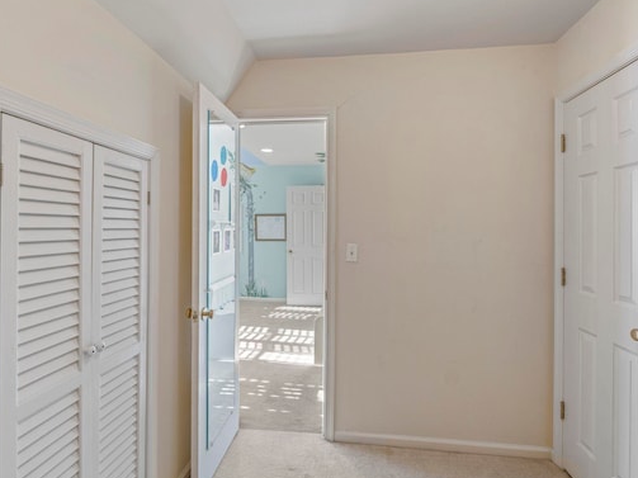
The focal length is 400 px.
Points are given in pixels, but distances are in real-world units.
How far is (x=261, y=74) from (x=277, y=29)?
404mm

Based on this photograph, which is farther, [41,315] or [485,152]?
[485,152]

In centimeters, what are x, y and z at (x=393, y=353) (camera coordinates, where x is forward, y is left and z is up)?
(247, -46, -71)

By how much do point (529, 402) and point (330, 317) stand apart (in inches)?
50.4

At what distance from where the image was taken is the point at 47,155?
116cm

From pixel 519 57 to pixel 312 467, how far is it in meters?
2.66

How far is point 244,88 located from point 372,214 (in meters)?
1.16

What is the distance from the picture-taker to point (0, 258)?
994mm

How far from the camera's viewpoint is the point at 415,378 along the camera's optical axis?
246 cm

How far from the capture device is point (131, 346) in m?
1.64

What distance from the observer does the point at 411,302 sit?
2452mm

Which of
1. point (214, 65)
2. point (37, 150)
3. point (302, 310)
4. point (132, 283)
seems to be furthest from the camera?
point (302, 310)

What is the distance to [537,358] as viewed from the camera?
2.36m

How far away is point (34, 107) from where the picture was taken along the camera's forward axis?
107 centimetres

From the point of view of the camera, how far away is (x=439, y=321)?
244 cm

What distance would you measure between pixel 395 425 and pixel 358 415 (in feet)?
0.77

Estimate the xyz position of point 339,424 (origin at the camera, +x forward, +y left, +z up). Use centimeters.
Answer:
(251, -13, -117)

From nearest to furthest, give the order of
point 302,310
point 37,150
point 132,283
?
point 37,150, point 132,283, point 302,310

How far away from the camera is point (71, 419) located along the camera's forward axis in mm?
1298

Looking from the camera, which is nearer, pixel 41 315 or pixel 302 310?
pixel 41 315

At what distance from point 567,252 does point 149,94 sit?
229 cm

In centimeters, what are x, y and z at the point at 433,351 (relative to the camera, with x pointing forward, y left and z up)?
(244, -70, -69)

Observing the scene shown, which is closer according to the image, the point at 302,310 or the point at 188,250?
the point at 188,250
